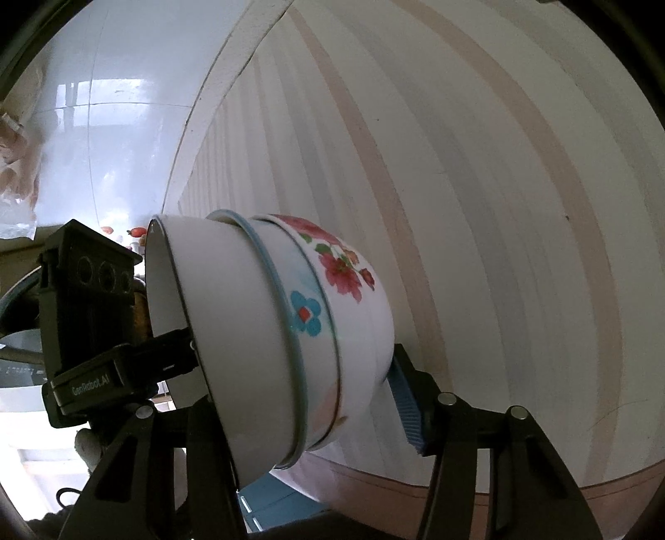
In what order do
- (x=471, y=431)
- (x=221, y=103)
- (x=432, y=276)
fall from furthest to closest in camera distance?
(x=221, y=103) > (x=432, y=276) > (x=471, y=431)

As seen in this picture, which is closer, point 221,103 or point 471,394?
point 471,394

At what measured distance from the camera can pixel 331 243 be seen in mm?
106

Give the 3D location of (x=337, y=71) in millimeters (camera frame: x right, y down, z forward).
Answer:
(3, -137, 125)

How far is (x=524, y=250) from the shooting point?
0.075 metres

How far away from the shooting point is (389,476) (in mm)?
133

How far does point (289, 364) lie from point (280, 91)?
0.704 ft

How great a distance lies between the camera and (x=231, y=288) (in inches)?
2.92

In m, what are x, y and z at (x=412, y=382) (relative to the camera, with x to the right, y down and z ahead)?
(0.033, 0.042, 0.095)

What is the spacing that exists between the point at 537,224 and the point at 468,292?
4.0cm

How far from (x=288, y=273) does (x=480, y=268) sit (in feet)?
0.242

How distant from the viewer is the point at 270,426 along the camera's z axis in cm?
7.5

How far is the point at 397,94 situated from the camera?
0.332 ft

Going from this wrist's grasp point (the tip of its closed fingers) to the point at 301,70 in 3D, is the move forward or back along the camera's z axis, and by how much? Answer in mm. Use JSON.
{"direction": "forward", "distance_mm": 21}

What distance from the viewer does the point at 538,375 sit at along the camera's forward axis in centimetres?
7.2

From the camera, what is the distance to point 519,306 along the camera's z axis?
7.8 cm

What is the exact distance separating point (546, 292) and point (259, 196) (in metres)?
0.213

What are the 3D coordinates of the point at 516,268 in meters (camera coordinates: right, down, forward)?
(0.069, -0.005, 0.078)

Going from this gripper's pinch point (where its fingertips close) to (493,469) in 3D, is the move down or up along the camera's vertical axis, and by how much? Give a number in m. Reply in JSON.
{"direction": "down", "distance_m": 0.029}

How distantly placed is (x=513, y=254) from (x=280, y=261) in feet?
0.283

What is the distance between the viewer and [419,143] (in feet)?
0.328

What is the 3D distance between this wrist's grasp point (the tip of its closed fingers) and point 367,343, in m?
0.036

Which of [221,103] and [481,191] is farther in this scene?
[221,103]

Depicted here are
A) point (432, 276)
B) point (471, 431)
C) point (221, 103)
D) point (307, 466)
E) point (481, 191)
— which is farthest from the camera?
point (221, 103)

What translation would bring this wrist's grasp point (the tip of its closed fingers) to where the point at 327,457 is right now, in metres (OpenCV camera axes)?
(-0.005, 0.112, 0.049)

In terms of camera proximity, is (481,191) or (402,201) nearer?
(481,191)

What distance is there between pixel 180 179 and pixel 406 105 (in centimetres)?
50.1
